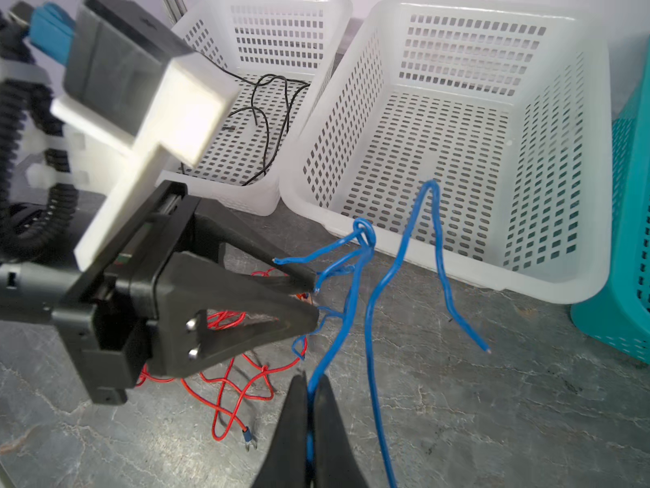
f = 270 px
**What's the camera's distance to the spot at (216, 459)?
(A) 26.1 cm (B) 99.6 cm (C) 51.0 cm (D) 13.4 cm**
(A) 26.1 cm

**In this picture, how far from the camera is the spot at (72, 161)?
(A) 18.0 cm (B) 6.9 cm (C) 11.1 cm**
(C) 11.1 cm

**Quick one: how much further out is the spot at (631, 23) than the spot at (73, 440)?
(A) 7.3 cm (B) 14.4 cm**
(A) 7.3 cm

